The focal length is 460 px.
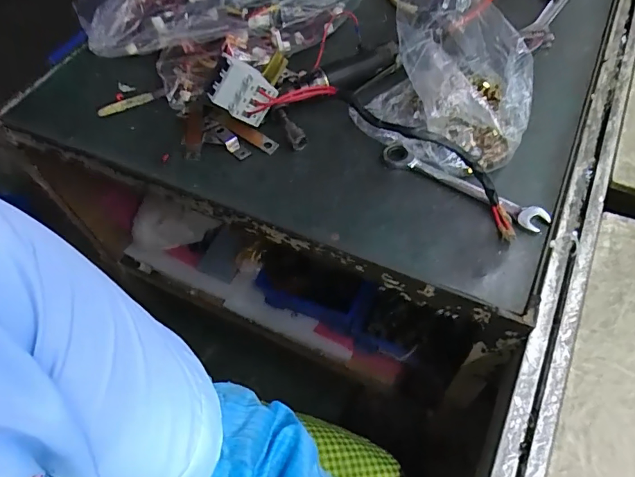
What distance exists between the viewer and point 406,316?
846 mm

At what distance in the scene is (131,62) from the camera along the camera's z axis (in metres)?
0.727

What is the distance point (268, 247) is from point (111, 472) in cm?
70.3

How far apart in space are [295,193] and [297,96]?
0.411 ft

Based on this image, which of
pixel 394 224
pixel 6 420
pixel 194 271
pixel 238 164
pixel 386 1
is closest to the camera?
pixel 6 420

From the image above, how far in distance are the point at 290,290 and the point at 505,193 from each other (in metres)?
0.481

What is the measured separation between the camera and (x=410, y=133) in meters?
0.479

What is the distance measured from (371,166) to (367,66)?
160mm

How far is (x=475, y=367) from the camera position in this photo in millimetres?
540

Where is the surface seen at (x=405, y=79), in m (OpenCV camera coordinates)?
(0.120, -0.218, 0.627)

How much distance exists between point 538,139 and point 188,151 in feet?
1.465

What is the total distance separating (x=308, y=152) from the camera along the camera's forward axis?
59.4 cm

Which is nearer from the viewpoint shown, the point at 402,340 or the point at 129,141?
the point at 129,141

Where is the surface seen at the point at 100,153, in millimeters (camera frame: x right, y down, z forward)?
(-288, -113, 609)

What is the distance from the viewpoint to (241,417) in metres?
0.287

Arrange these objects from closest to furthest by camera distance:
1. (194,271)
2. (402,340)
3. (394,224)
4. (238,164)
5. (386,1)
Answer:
1. (394,224)
2. (238,164)
3. (386,1)
4. (402,340)
5. (194,271)

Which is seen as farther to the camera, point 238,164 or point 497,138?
point 238,164

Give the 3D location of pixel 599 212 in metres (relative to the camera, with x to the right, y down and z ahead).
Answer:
(0.319, -0.029, 0.516)

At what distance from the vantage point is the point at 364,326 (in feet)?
2.737

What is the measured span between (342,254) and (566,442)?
0.263 metres

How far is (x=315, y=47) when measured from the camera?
0.694 m

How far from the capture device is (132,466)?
221 millimetres
